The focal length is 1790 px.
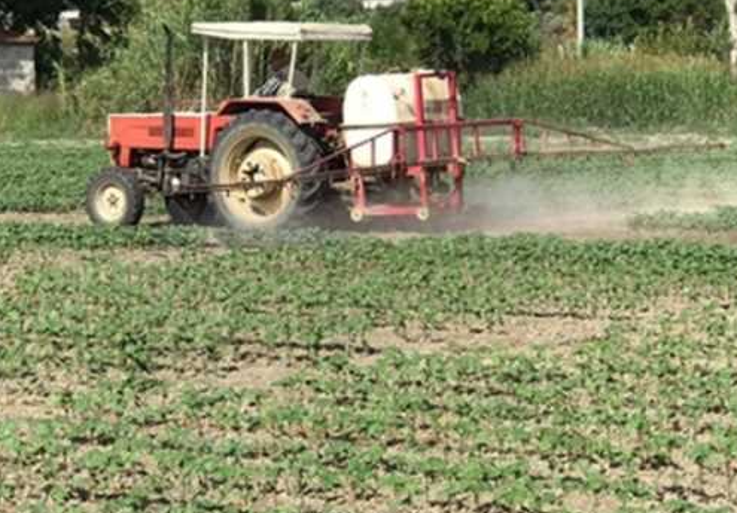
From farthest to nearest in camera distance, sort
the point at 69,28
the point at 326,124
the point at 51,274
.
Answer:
1. the point at 69,28
2. the point at 326,124
3. the point at 51,274

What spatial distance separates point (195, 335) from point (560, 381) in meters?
2.58

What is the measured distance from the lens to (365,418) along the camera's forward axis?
8.62 meters

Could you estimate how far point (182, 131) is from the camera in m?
17.3

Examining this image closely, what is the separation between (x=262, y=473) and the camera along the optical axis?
7.62 m

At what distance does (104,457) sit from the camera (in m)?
7.86

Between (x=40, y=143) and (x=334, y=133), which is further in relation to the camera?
(x=40, y=143)

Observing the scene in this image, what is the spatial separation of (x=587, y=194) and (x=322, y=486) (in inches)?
506

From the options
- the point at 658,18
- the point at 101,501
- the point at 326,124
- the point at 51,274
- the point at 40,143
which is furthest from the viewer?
the point at 658,18

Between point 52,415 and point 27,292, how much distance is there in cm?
428

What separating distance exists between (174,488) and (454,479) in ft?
3.83

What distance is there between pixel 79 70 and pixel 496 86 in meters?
13.4

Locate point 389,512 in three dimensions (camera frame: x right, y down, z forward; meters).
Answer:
(0.08, 1.01, 7.18)

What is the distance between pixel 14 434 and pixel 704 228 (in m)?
10.3

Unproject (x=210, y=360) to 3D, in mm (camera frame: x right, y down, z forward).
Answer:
(-926, 612, 10510)

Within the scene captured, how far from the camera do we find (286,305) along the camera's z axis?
12.3 meters

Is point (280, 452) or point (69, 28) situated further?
point (69, 28)

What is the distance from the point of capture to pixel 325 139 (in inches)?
654

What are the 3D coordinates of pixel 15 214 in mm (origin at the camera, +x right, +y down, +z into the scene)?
(-3896, -456, 19606)

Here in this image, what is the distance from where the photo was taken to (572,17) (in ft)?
223

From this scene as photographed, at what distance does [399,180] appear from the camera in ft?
54.6

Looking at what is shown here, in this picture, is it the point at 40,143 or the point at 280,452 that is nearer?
the point at 280,452

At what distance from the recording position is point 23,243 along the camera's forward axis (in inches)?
646
